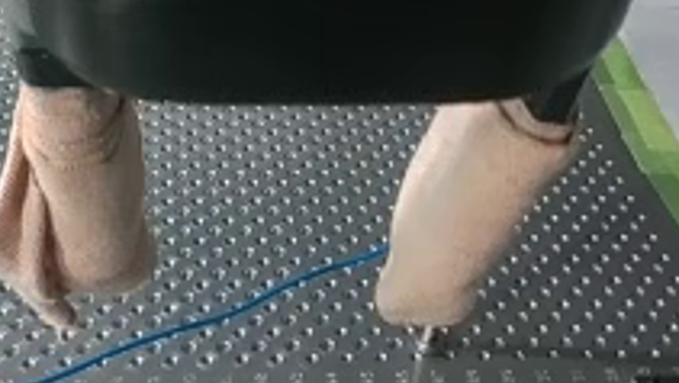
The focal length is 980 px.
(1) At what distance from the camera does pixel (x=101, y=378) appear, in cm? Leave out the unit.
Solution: 53.2
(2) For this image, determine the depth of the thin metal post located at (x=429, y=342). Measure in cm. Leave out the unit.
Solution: 58.2
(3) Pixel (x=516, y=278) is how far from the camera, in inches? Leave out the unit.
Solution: 25.2
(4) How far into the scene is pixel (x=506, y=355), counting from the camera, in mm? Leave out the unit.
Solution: 586
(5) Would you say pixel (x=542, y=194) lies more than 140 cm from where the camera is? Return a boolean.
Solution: false
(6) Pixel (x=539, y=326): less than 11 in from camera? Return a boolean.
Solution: false
